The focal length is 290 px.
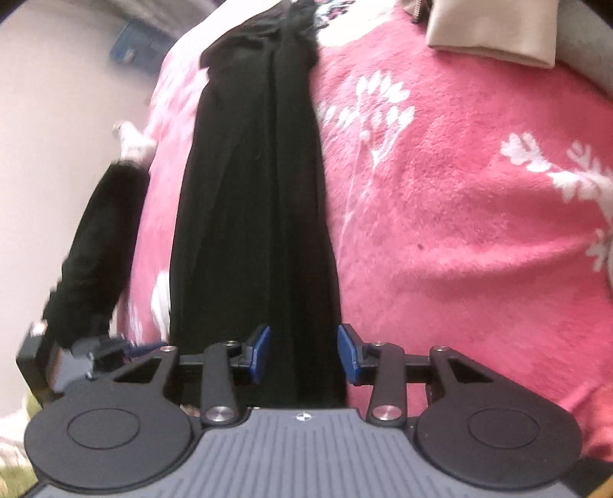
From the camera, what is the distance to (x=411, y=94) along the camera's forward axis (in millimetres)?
175

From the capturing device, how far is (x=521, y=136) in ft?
0.410

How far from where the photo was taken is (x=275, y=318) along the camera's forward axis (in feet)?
0.694

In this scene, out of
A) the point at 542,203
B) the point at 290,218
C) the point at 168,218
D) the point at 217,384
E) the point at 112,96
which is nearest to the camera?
the point at 217,384

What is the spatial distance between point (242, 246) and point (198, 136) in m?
0.215

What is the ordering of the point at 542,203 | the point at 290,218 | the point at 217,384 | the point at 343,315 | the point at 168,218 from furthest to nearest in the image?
the point at 168,218 > the point at 290,218 > the point at 343,315 > the point at 542,203 > the point at 217,384

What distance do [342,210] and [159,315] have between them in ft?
0.970

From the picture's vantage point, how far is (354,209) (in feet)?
0.621

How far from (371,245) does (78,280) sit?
1.605 ft

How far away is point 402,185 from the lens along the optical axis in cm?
17.2

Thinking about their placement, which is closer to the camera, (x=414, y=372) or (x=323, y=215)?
(x=414, y=372)

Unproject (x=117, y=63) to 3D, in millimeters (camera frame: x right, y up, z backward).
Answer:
(-1081, 1132, -1055)

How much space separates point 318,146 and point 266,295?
4.85 inches

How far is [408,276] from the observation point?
0.162 metres

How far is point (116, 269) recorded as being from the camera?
16.70 inches

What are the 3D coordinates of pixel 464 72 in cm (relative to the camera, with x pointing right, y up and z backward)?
(11.4, 13.8, -15.0)

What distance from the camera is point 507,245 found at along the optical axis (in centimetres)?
12.9

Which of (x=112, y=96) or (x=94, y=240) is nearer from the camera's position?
(x=94, y=240)

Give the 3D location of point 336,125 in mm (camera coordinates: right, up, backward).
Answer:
(23, 110, -212)

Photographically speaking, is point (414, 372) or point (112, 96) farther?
point (112, 96)

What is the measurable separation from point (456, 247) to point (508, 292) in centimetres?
4.0

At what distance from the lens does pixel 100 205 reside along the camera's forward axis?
16.49 inches

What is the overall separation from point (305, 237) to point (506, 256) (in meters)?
0.131
